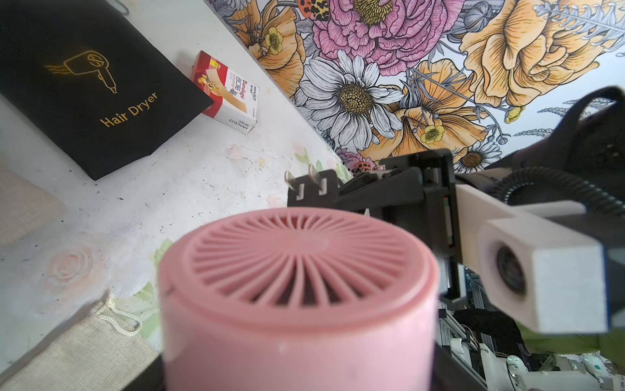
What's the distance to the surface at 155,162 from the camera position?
Approx. 34.5 cm.
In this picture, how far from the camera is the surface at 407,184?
Approx. 14.9 cm.
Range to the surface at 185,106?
Approx. 37.2 cm.
